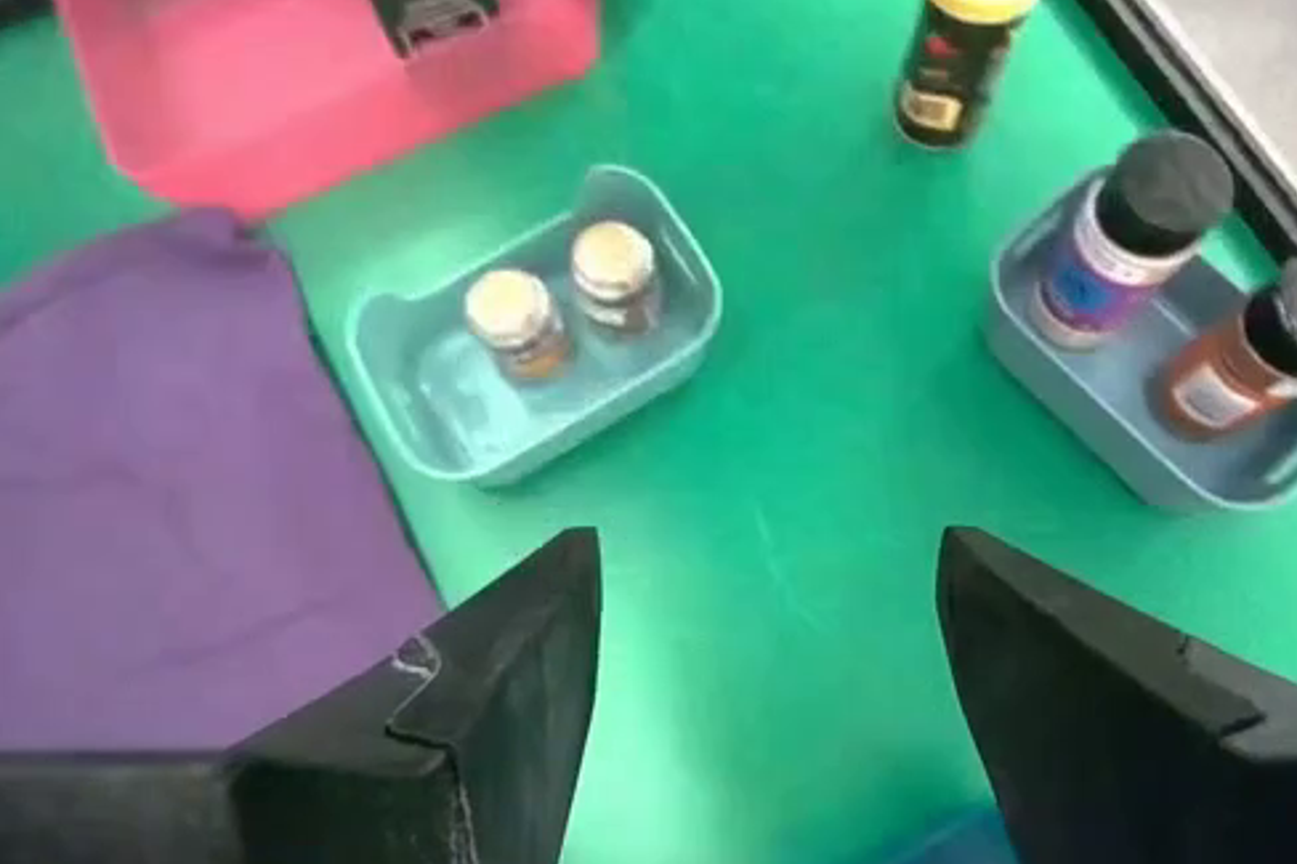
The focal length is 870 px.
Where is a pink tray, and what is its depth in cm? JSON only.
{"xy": [253, 94], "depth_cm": 49.5}
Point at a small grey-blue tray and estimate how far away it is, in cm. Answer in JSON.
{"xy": [479, 426], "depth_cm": 42.5}
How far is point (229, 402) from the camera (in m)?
0.433
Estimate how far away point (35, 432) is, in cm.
43.1
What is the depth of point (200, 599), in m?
0.405
